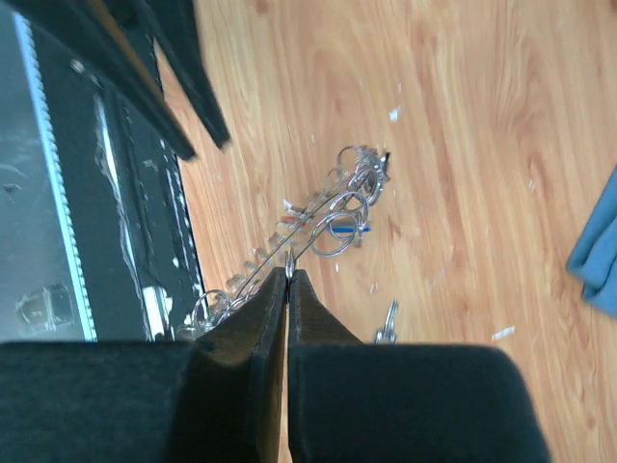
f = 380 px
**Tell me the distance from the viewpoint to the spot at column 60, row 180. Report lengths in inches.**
14.8

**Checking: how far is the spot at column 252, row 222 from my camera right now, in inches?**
15.1

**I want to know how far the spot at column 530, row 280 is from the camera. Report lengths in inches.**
15.2

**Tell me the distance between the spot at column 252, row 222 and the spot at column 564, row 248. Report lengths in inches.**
12.8

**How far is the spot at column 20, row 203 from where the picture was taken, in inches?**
14.9

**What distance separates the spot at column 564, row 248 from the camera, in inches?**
15.2

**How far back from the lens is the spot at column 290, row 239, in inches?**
15.1

